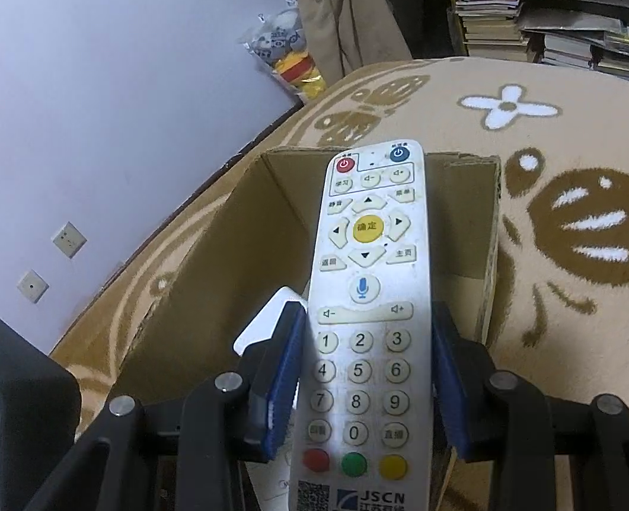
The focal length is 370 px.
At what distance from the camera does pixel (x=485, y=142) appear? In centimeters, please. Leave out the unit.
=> 30.1
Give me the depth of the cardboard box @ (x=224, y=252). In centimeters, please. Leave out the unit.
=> 20.3
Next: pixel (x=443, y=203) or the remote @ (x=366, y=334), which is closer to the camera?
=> remote @ (x=366, y=334)
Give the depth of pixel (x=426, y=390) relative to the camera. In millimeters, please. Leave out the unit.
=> 91
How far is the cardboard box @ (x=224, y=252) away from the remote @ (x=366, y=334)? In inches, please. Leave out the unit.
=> 4.7
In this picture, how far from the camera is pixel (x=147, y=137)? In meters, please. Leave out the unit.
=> 1.016
